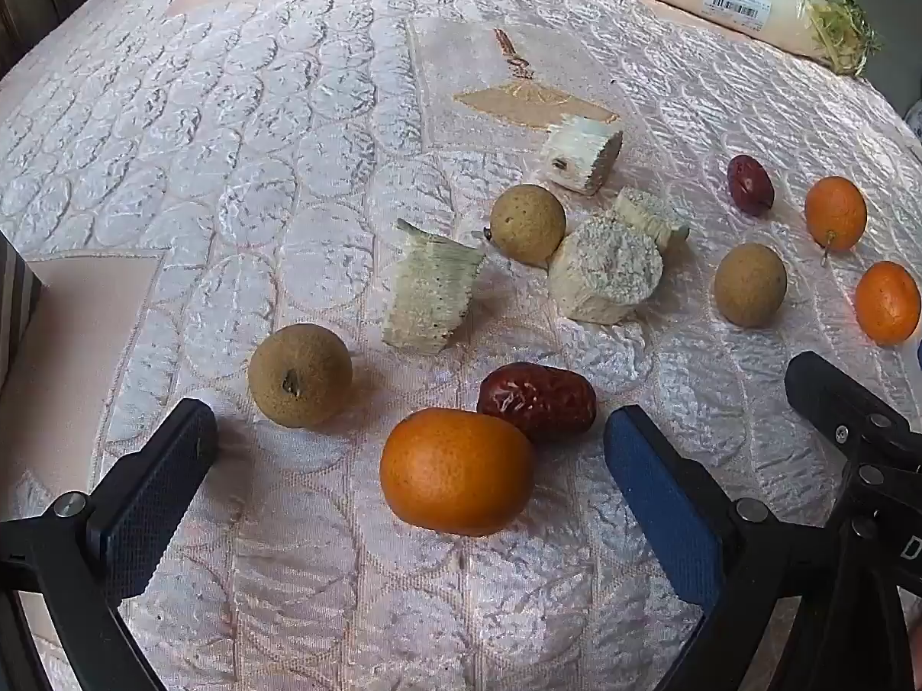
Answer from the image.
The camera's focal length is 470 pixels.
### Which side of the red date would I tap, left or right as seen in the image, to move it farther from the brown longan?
left

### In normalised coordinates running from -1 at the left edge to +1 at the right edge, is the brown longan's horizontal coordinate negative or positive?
negative

